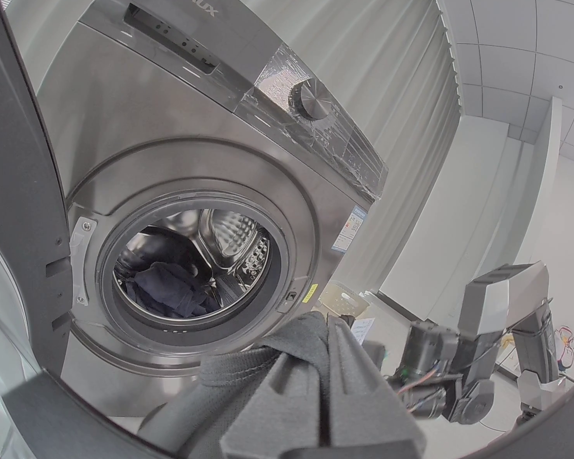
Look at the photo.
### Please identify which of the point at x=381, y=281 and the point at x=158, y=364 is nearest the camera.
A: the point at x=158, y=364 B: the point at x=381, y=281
A

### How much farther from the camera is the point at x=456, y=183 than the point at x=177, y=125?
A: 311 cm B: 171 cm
B

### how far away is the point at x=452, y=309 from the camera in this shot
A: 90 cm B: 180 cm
B

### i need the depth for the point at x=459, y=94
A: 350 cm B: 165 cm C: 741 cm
B

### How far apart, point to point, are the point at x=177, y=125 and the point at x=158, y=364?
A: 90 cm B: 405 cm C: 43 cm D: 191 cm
C

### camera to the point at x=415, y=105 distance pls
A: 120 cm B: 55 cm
A

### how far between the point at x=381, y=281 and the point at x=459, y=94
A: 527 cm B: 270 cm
B

